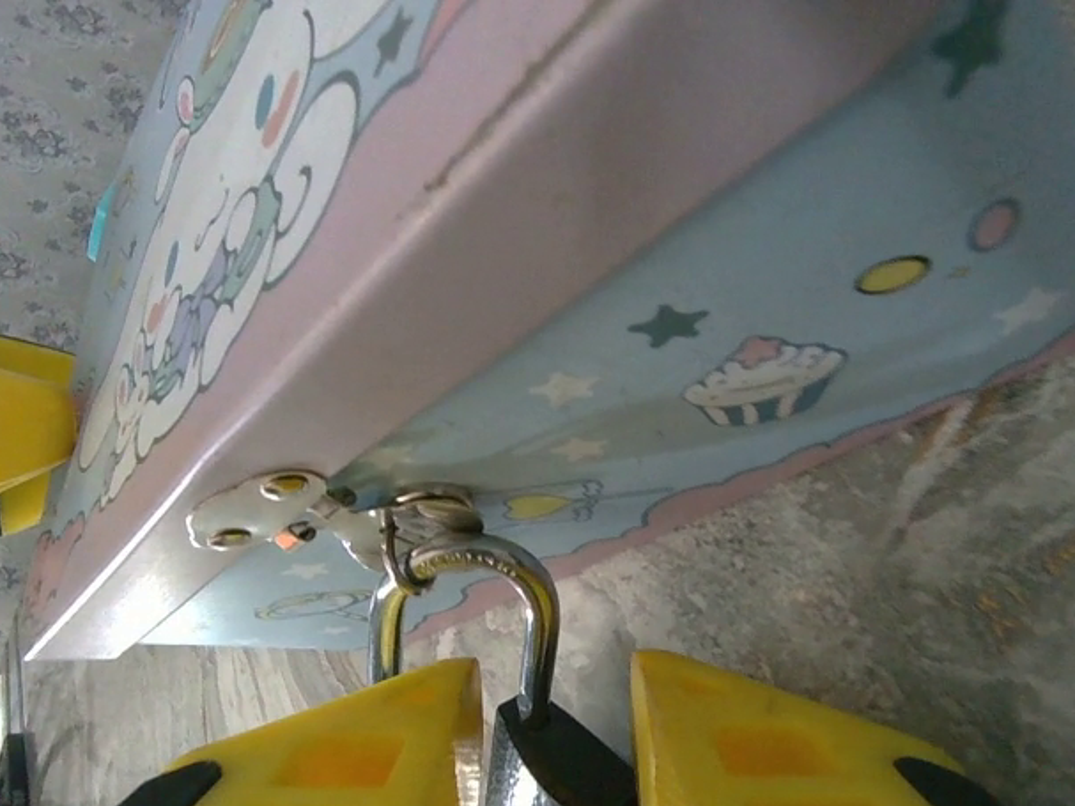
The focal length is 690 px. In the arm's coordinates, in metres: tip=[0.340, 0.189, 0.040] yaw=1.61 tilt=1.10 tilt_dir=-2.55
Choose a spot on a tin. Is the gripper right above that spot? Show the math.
Tin: at (689, 213)
Spot straight below the gripper: (557, 687)
Offset right in the image ≈ 0.050 m
Offset up in the image ≈ 0.029 m
Image right, in the arm's axes = (cos(yaw), sin(yaw)) = (cos(1.61), sin(1.61)) = (-0.039, 0.999)
Image up, in the arm's axes = (-sin(yaw), cos(yaw)) = (-0.999, -0.039)
Move = offset right × image right + offset up × image up = 0.050 × (-0.039, 0.999) + 0.029 × (-0.999, -0.039) = (-0.031, 0.049) m
Target = tip + move = (0.340, 0.189) + (-0.031, 0.049) = (0.309, 0.238) m
Distance to move = √((-0.031)² + 0.049²) = 0.058 m
Lined up (within 0.02 m)? 0.058 ≥ 0.02, so no
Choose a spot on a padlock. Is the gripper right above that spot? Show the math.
Padlock: at (567, 762)
Spot straight below the gripper: (557, 687)
Offset right in the image ≈ 0.000 m
Offset up in the image ≈ -0.009 m
Image right, in the arm's axes = (cos(yaw), sin(yaw)) = (cos(1.61), sin(1.61)) = (-0.039, 0.999)
Image up, in the arm's axes = (-sin(yaw), cos(yaw)) = (-0.999, -0.039)
Move = offset right × image right + offset up × image up = 0.000 × (-0.039, 0.999) + (-0.009) × (-0.999, -0.039) = (0.009, 0.000) m
Target = tip + move = (0.340, 0.189) + (0.009, 0.000) = (0.349, 0.189) m
Distance to move = √(0.009² + 0.000²) = 0.009 m
Lined up (within 0.02 m)? 0.009 < 0.02, so yes
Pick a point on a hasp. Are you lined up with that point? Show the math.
Hasp: at (273, 509)
Spot straight below the gripper: (557, 687)
Offset right in the image ≈ -0.005 m
Offset up in the image ≈ 0.018 m
Image right, in the arm's axes = (cos(yaw), sin(yaw)) = (cos(1.61), sin(1.61)) = (-0.039, 0.999)
Image up, in the arm's axes = (-sin(yaw), cos(yaw)) = (-0.999, -0.039)
Move = offset right × image right + offset up × image up = -0.005 × (-0.039, 0.999) + 0.018 × (-0.999, -0.039) = (-0.018, -0.006) m
Target = tip + move = (0.340, 0.189) + (-0.018, -0.006) = (0.322, 0.183) m
Distance to move = √((-0.018)² + (-0.006)²) = 0.019 m
Lined up (within 0.02 m)? 0.019 < 0.02, so yes
